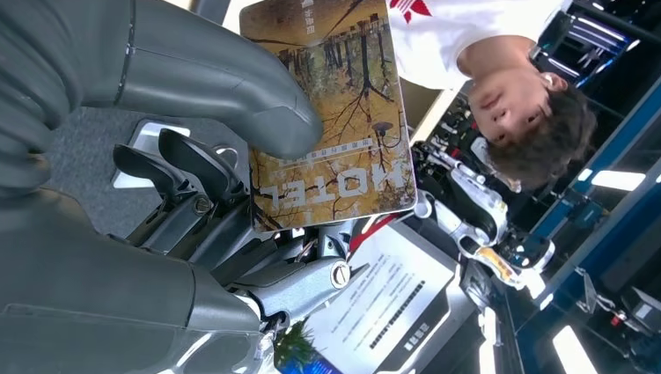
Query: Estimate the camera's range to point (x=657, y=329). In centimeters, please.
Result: It's 160 centimetres away.
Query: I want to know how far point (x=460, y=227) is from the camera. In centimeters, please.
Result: 168 centimetres from the camera.
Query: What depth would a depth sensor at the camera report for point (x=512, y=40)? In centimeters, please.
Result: 72 centimetres, roughly.
